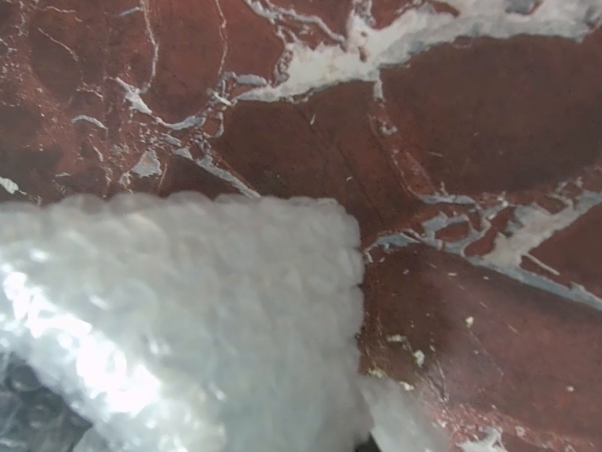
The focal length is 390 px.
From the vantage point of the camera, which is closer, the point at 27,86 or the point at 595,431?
the point at 595,431

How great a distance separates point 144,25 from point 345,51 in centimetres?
7.9

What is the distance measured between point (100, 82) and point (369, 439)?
15.5 cm

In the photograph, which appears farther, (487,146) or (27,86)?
(27,86)

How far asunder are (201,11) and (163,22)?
16 millimetres

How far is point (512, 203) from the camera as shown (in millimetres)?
127

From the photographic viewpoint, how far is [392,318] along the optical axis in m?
0.144

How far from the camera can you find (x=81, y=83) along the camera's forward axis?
0.519 feet

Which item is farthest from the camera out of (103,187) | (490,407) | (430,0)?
(103,187)

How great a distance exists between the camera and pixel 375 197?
13.7 cm

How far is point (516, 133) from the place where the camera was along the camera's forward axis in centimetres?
12.3

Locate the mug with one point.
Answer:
(4,416)

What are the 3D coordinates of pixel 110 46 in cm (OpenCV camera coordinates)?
(-7.7, -6.7, 15.2)

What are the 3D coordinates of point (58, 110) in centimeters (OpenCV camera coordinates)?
(-10.6, -4.7, 16.4)

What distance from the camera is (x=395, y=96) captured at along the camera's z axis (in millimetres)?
129

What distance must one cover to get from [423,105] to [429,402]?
9.8cm

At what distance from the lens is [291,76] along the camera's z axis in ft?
0.447

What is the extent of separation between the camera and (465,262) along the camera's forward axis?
13.4cm
